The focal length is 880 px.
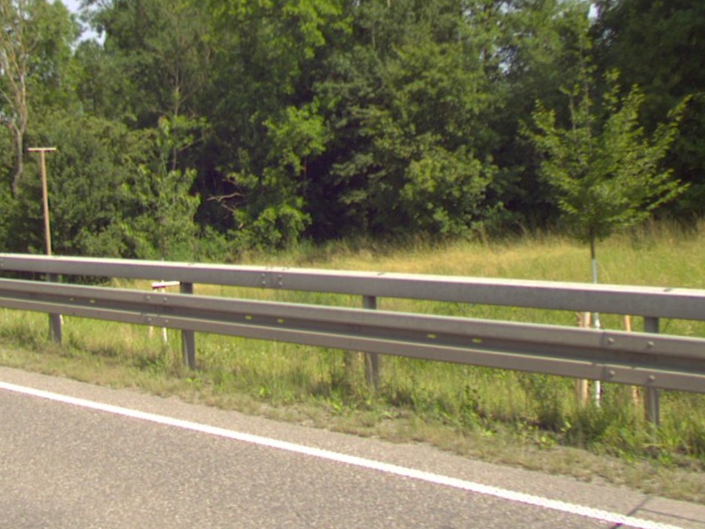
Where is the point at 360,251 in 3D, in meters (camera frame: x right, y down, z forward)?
(0.24, -0.55, 37.57)

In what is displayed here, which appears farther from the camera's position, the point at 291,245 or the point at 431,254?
the point at 291,245

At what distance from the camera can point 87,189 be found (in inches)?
1466

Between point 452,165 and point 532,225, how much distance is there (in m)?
4.30

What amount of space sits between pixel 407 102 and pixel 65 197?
50.0 feet

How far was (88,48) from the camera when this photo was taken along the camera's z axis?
54370mm

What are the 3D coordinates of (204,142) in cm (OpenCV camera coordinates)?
(-785, -624, 4552)

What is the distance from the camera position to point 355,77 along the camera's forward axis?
1502 inches

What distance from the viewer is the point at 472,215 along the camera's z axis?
33577 mm

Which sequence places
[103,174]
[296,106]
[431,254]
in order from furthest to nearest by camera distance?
[296,106], [103,174], [431,254]

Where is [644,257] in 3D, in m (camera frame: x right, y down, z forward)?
(8.07, -0.25, 26.44)

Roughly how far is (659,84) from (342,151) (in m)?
15.2

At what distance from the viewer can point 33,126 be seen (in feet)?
136

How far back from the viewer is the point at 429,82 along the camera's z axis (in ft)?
106

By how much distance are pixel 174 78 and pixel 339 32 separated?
27.7ft

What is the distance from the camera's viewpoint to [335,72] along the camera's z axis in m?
40.2

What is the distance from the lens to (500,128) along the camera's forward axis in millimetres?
36322

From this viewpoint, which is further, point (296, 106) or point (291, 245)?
point (296, 106)

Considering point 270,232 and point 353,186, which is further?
point 353,186

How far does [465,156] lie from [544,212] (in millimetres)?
3444

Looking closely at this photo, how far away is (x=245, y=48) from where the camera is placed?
5229 centimetres

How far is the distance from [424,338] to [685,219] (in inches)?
583

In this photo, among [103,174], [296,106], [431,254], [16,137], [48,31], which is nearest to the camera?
[431,254]
